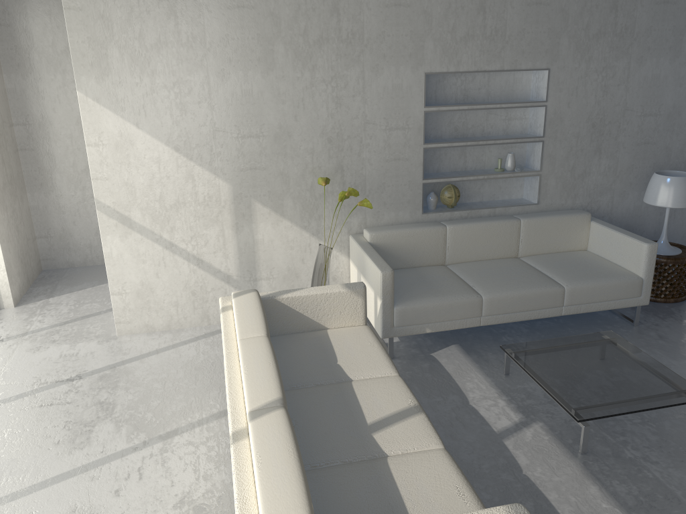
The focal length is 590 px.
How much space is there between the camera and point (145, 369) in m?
3.66

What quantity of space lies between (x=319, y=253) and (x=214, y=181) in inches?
33.9

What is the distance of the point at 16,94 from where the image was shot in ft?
16.3

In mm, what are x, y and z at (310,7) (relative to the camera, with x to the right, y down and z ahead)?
(-203, -1566, 3718)

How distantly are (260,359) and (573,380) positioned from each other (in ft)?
5.47

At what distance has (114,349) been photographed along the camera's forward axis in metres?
3.91

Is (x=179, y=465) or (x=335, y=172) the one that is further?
(x=335, y=172)

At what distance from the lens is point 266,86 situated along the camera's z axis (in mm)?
3807

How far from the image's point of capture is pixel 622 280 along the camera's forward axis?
3880 millimetres

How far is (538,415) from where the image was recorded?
122 inches

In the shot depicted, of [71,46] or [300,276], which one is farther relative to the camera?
[300,276]

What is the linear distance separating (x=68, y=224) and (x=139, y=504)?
3.52 meters

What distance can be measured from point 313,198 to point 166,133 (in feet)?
3.43

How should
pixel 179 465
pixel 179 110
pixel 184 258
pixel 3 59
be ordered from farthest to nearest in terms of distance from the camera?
pixel 3 59
pixel 184 258
pixel 179 110
pixel 179 465

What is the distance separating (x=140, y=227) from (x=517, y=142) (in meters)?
2.71

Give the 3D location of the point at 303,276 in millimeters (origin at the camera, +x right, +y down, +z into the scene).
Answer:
(-286, 137, 4269)

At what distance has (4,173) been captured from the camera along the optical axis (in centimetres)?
469

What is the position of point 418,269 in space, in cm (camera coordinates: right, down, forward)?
(52, 9, 412)

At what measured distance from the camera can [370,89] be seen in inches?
156

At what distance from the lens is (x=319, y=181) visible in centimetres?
390

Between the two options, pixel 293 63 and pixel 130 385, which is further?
pixel 293 63

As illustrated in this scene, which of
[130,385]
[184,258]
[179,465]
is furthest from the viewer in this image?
[184,258]

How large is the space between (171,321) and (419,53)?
2493 millimetres
